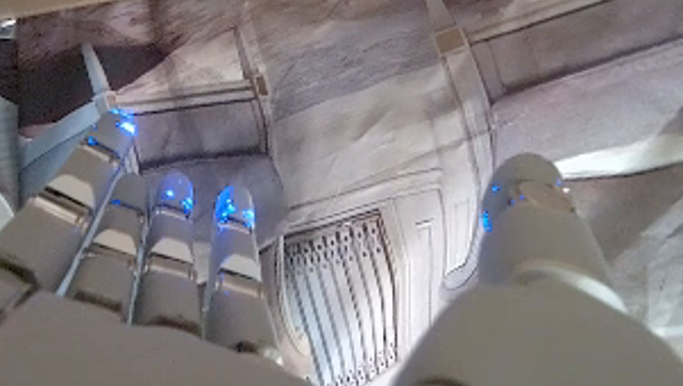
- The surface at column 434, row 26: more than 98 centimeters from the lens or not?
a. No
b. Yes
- a. No
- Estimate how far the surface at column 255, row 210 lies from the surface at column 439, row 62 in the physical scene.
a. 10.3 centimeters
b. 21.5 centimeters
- b. 21.5 centimeters
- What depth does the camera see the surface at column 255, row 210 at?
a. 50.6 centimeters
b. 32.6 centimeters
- a. 50.6 centimeters
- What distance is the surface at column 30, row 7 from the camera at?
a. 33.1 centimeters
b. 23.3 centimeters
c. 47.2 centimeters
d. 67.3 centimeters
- c. 47.2 centimeters
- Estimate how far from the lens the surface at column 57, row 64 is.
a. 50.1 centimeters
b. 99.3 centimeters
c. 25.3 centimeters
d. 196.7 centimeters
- a. 50.1 centimeters
